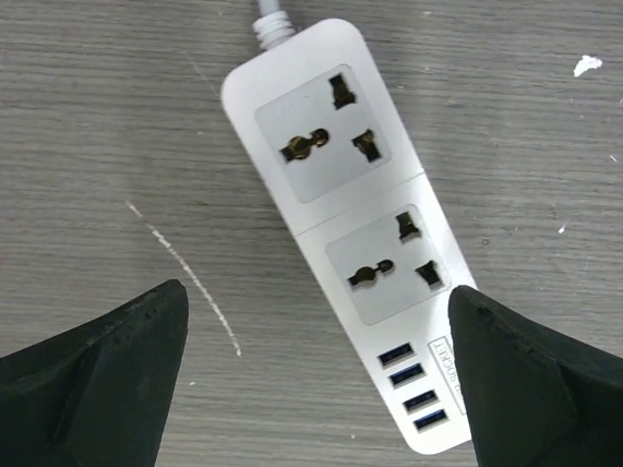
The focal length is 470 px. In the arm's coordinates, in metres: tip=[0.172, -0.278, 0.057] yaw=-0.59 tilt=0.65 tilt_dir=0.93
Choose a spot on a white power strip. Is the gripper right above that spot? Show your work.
White power strip: pixel (352, 216)
Spot straight below the gripper: (314, 283)
Error right in the image: about 0.013 m
Error up in the image: about 0.023 m
Image right, in the arm's axes = (cos(yaw), sin(yaw)) = (cos(-0.59), sin(-0.59)) = (0.831, -0.556)
Image up, in the arm's axes = (-sin(yaw), cos(yaw)) = (0.556, 0.831)
Move = error right * image right + error up * image up = 0.013 * (0.831, -0.556) + 0.023 * (0.556, 0.831) = (0.024, 0.012) m
Target = tip + move = (0.172, -0.278) + (0.024, 0.012) = (0.196, -0.266) m
Distance to move = sqrt(0.024^2 + 0.012^2) = 0.027 m
Lined up (within 0.02 m)? 0.027 >= 0.02, so no
